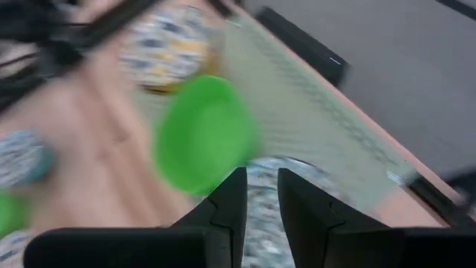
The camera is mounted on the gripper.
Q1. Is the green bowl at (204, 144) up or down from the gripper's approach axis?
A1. down

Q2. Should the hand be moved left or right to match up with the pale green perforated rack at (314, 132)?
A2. right

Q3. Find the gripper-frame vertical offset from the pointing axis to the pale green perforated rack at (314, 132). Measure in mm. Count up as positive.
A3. -52

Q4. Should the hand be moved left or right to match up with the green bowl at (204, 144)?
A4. left

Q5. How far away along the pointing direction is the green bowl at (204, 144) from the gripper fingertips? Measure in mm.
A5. 159

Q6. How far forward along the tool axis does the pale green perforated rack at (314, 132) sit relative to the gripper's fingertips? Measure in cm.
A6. 20.6

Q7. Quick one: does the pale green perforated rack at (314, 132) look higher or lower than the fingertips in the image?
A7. higher

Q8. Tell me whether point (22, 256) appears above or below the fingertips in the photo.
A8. below

